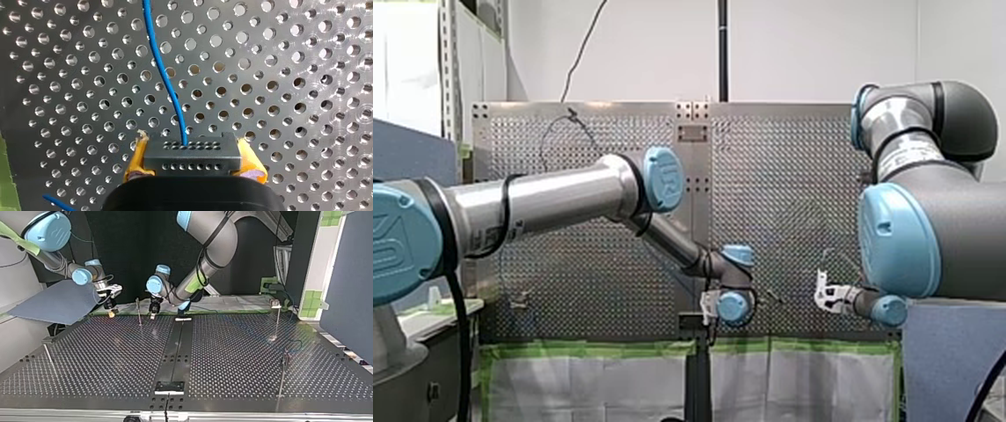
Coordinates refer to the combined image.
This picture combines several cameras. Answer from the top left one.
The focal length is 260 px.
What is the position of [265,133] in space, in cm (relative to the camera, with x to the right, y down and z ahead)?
(6.4, 1.7, 22.0)

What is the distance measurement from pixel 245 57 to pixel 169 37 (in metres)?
0.061

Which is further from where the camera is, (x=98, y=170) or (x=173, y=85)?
(x=98, y=170)

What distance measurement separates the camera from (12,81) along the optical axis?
230 millimetres

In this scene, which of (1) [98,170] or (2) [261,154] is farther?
(1) [98,170]

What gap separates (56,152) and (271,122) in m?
0.193

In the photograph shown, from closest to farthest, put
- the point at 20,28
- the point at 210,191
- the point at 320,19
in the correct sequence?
the point at 210,191
the point at 320,19
the point at 20,28

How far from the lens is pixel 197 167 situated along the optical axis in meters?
0.110

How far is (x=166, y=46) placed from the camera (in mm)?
214

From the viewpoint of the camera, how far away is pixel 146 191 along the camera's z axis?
0.080 meters

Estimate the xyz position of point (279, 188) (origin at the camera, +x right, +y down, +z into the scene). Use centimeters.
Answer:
(8.0, 6.6, 23.1)

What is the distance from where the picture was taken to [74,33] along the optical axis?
215mm

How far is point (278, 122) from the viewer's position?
0.217 metres

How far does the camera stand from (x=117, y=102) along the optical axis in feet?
0.741

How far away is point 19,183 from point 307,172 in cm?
26.6

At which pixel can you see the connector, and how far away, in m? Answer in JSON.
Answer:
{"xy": [192, 154], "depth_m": 0.111}

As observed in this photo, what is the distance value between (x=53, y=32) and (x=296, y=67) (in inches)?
7.73

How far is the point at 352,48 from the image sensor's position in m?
0.199
